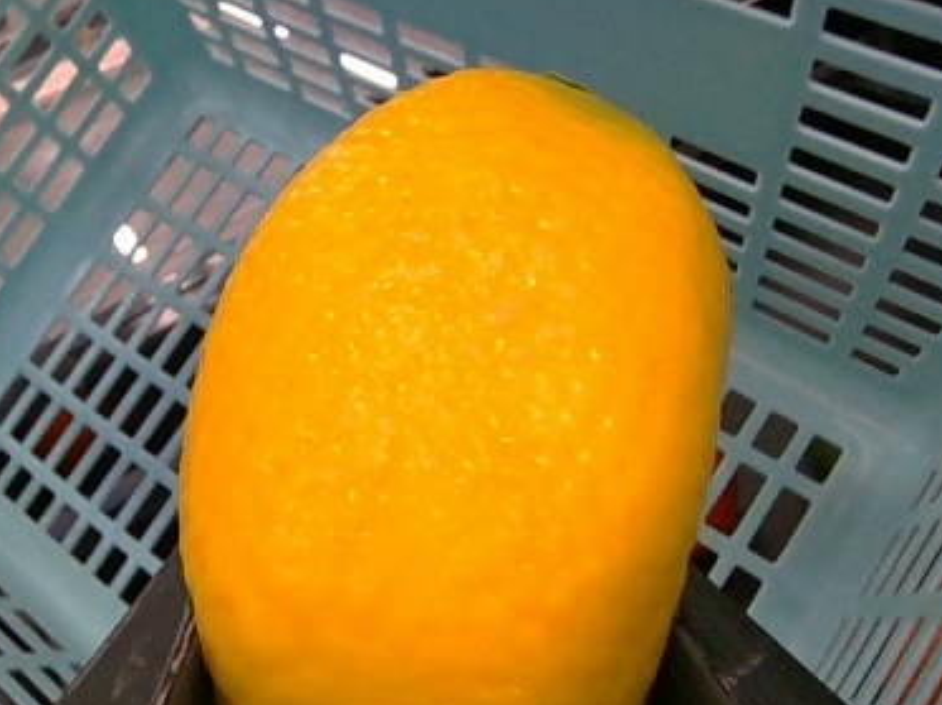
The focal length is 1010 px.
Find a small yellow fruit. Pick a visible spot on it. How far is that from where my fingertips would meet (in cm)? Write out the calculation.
Where the fingertips would meet: pixel (413, 572), depth ~ 10.0 cm
Small yellow fruit: pixel (448, 453), depth ~ 7.2 cm
Ahead = object depth - fingertip depth = 7.2 - 10.0 = -2.8 cm
Right of the fingertips ~ 0.0 cm
Down from the fingertips ~ -1.5 cm
Straight-line distance = sqrt(ahead**2 + right**2 + down**2) = sqrt((-2.8)**2 + 0.0**2 + (-1.5)**2) = 3.2 cm
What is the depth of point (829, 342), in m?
0.316
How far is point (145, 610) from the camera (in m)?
0.082
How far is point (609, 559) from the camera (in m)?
0.072
